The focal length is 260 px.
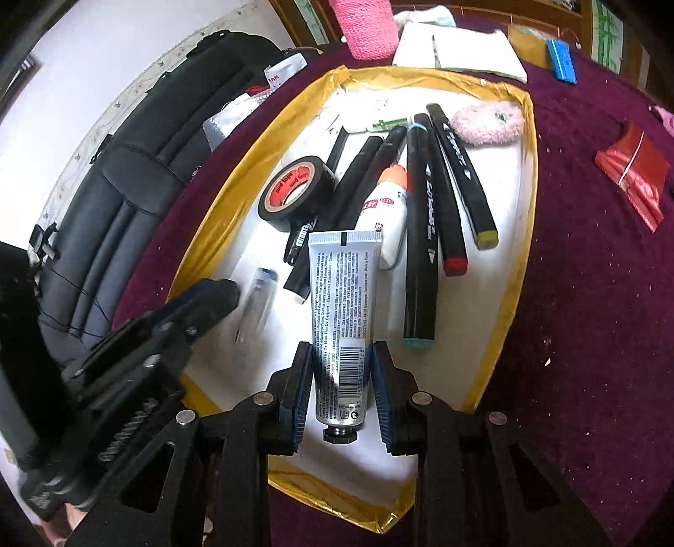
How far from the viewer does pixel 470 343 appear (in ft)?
0.39

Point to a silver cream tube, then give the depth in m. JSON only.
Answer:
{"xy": [343, 320], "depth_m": 0.111}

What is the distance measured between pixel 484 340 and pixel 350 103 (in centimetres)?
22.6

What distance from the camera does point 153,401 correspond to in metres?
0.07

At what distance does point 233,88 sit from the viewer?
846mm

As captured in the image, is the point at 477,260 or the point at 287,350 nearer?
the point at 477,260

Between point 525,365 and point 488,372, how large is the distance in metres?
0.05

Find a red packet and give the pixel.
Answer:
[634, 177]

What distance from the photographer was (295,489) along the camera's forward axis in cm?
8.3

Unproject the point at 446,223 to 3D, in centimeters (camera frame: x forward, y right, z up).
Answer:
(12.8, 5.8, 3.3)

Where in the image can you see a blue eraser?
(560, 61)

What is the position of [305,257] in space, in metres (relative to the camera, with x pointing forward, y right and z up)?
(0.158, -0.020, 0.017)

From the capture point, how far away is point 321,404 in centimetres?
10.7

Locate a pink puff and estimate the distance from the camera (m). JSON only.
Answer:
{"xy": [489, 120], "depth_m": 0.125}

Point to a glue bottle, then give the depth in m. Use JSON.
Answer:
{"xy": [390, 211], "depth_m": 0.135}

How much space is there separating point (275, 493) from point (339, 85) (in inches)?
13.25

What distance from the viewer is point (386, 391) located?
84 mm

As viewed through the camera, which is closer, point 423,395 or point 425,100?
point 423,395

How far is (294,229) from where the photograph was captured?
173 millimetres

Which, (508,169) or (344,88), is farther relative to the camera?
(344,88)

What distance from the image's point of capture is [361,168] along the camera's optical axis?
0.17 meters

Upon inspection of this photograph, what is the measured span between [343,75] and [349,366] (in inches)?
9.68
